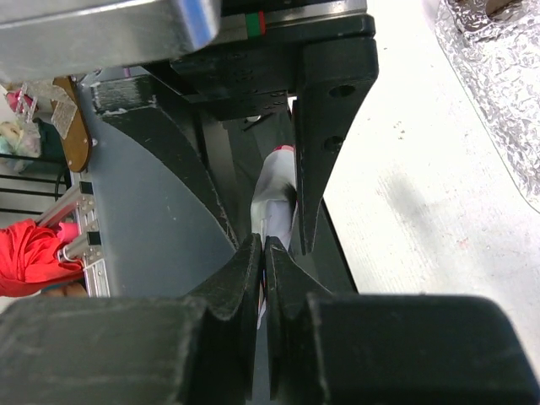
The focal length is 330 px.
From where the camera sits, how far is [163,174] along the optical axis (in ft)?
2.019

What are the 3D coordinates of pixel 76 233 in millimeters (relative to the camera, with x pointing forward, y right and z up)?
(775, -451, -75)

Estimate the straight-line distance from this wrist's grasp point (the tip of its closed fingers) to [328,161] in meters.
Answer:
0.046

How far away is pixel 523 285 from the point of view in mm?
307

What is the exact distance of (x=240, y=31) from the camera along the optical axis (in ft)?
0.314

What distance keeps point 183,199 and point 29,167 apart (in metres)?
2.119

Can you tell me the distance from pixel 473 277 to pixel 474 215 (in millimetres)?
62

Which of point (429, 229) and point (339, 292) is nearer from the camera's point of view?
point (429, 229)

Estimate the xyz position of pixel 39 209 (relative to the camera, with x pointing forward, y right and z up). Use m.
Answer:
(2.136, -1.488, -0.054)

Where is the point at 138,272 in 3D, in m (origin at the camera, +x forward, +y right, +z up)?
(0.635, -0.248, -0.137)

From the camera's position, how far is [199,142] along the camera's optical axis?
0.449 ft

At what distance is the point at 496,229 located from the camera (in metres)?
0.322

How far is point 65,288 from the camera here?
80.1cm

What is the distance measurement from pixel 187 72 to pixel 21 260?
0.881m

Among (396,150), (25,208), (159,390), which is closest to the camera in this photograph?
(159,390)

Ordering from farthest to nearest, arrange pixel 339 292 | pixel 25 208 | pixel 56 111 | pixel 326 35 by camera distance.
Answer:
pixel 25 208 → pixel 56 111 → pixel 339 292 → pixel 326 35

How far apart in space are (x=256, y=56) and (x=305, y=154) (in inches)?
1.80

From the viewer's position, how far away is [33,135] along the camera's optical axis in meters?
2.156

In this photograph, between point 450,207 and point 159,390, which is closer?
point 159,390

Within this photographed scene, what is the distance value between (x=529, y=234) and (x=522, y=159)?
0.234ft

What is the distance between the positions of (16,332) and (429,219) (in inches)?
15.02

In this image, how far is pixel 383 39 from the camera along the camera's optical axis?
401mm

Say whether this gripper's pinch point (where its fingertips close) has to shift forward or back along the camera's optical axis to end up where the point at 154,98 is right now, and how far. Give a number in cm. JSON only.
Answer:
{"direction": "back", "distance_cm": 4.9}

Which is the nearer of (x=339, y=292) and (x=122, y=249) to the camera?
(x=339, y=292)

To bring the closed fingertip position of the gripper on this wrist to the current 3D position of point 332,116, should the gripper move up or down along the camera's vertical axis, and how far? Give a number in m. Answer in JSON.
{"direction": "up", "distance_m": 0.048}

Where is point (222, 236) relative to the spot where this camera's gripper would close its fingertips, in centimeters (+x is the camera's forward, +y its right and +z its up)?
(37.2, -6.9, -3.7)

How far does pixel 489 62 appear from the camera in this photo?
13.17 inches
